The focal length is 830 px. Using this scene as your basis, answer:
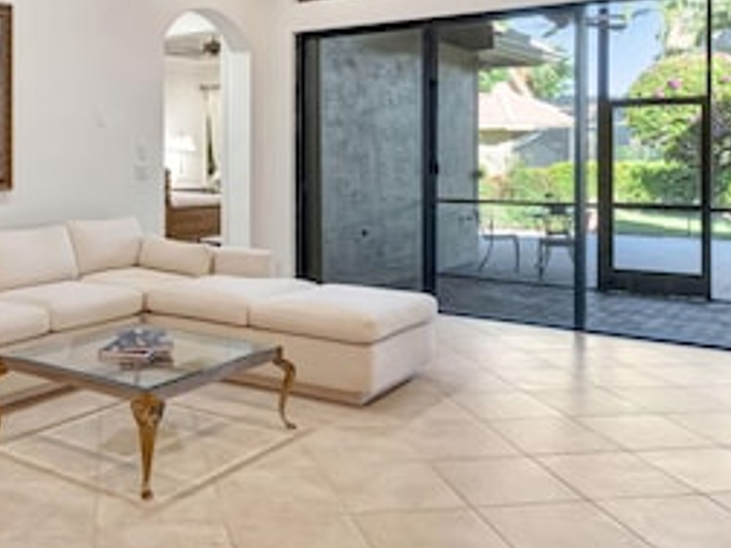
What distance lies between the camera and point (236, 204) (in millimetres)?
7122

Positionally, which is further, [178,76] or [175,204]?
[178,76]

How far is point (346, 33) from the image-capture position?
269 inches

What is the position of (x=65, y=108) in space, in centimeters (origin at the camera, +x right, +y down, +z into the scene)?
(-195, -106, 506)

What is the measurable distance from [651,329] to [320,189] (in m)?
2.69

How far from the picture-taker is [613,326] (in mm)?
6274

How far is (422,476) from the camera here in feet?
11.3

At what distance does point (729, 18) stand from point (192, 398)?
4268 mm

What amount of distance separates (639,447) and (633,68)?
10.4 ft

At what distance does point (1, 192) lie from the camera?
184 inches

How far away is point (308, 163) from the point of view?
23.6 feet

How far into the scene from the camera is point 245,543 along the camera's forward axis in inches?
110

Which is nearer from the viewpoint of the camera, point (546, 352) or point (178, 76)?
point (546, 352)

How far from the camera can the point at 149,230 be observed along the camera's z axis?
5.87 meters

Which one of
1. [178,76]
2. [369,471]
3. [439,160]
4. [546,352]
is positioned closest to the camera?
[369,471]

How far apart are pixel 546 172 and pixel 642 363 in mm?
1573

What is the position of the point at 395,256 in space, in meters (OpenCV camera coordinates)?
(0.20, -0.17, 7.02)

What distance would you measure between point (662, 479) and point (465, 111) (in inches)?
141

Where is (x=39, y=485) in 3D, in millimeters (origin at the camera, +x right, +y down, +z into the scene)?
(-1233, 789, 3102)

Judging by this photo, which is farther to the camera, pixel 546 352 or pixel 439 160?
pixel 439 160

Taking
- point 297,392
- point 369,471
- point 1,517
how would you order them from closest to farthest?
1. point 1,517
2. point 369,471
3. point 297,392

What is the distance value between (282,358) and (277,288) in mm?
863

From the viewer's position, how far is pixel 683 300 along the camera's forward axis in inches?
268
